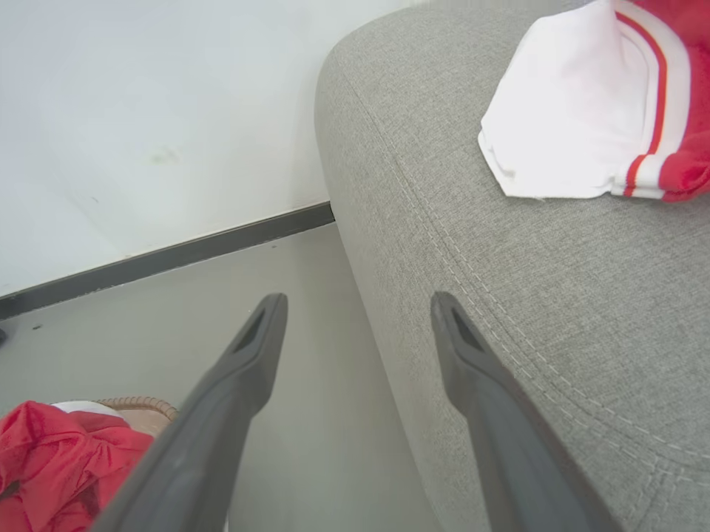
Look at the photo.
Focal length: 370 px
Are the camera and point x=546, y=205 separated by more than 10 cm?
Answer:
yes
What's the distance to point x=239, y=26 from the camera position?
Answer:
approximately 46.6 cm
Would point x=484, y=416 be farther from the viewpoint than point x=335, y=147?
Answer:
no
